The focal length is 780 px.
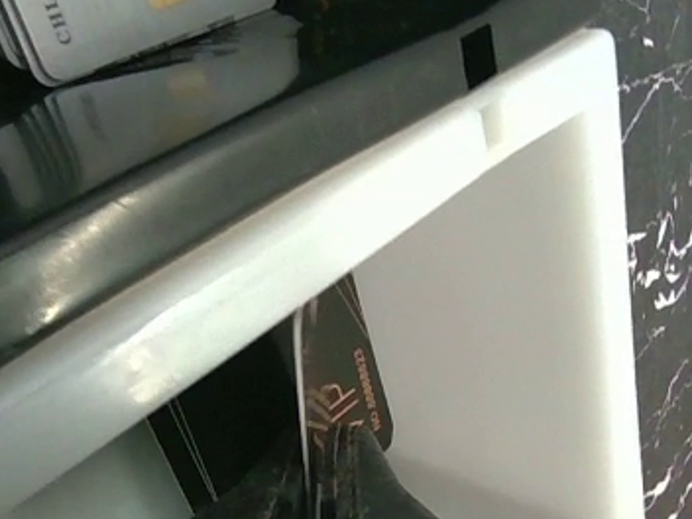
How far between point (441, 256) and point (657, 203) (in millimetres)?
208

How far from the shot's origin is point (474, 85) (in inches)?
4.20

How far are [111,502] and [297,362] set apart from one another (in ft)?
0.161

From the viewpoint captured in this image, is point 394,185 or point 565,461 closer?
point 394,185

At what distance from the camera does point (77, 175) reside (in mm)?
78

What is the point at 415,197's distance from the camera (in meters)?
0.098

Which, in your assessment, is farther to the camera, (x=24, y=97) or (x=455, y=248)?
(x=455, y=248)

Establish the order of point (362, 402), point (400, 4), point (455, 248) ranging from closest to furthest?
point (400, 4) < point (455, 248) < point (362, 402)

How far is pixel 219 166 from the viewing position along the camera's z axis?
0.079 metres

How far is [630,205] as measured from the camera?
1.036 feet

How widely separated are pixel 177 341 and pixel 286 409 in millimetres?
93

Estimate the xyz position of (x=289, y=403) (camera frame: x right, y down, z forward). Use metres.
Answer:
(-0.012, 0.031, 0.166)

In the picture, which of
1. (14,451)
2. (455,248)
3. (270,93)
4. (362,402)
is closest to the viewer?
(14,451)

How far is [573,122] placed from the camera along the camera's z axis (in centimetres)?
12.6

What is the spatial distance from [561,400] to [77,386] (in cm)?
11.2

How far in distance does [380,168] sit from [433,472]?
12.5 cm

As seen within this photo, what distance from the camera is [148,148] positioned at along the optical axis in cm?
8.0

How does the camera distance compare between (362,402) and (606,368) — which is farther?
(362,402)

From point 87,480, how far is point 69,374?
92mm

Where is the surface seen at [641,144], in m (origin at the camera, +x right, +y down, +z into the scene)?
(0.119, -0.046, 0.315)

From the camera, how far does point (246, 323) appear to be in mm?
81

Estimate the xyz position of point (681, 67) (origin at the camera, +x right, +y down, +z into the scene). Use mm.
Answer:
(141, -80, 331)

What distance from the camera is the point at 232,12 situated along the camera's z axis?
0.495 feet
